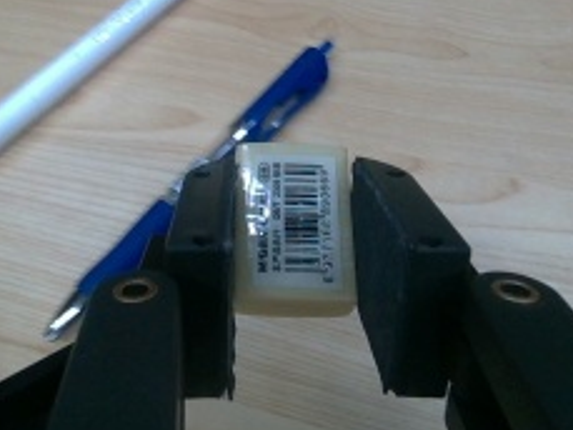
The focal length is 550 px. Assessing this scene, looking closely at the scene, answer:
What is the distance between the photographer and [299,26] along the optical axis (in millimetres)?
228

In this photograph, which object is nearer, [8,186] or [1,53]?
[8,186]

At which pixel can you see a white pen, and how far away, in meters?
(98,41), 0.207 meters

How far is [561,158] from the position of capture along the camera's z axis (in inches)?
7.90

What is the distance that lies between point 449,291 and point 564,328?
1.5 cm

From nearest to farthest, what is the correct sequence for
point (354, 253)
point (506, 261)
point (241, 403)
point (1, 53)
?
point (354, 253), point (241, 403), point (506, 261), point (1, 53)

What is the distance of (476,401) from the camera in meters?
0.073

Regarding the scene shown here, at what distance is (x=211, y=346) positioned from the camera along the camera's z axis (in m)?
0.080

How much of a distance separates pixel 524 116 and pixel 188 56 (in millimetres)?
132

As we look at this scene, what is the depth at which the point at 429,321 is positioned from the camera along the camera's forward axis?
0.261 feet

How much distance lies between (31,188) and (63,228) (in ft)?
0.072

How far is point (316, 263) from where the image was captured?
0.320 ft

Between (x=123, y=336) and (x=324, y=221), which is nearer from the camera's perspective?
(x=123, y=336)

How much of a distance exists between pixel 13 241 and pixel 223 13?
0.420 ft

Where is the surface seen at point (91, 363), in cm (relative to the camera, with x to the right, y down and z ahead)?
(-2.1, 1.6, 5.8)

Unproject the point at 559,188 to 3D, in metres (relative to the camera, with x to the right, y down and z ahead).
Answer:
(0.093, -0.009, 0.195)

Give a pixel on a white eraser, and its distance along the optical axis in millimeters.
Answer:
(291, 226), 102 millimeters

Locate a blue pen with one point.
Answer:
(261, 131)

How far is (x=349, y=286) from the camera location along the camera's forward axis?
0.097 m

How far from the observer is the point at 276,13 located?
0.231m
